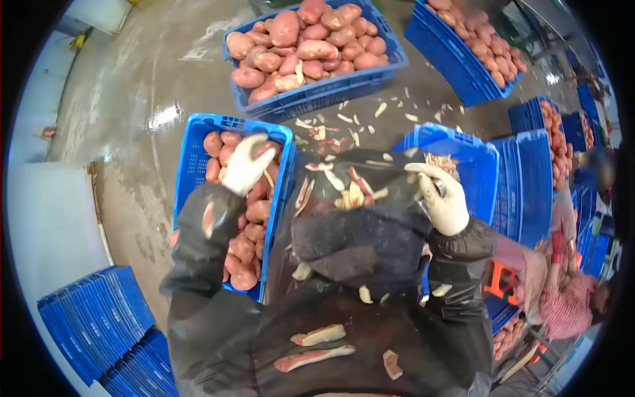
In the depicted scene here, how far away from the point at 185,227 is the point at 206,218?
2.27 inches

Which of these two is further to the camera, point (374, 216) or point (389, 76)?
point (389, 76)

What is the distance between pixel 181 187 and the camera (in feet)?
2.000

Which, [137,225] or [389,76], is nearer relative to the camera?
[389,76]

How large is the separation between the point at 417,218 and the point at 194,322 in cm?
42.4

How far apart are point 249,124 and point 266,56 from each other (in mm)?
232

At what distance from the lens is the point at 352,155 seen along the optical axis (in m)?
0.469

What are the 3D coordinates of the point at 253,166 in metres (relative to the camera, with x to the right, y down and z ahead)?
(-0.123, -0.053, 0.367)

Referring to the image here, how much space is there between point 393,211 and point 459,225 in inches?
6.66

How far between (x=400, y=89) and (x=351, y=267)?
820mm

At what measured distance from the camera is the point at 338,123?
835 mm

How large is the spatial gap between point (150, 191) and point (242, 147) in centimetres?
100.9

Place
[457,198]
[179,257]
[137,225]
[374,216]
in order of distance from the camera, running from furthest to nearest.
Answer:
1. [137,225]
2. [374,216]
3. [179,257]
4. [457,198]

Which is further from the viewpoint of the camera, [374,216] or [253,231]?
[253,231]

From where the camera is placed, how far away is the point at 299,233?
41.7cm

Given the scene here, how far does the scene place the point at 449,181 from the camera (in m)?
0.244

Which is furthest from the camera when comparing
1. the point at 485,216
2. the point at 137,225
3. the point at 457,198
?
the point at 137,225

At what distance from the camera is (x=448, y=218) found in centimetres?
24.1

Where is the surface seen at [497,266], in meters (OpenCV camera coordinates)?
(1.005, 0.401, 0.744)

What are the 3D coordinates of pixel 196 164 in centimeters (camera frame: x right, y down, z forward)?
(-45.6, -11.3, 65.1)

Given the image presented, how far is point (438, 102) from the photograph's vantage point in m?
0.805

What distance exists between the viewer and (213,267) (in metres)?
0.324

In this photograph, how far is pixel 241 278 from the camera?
0.560m
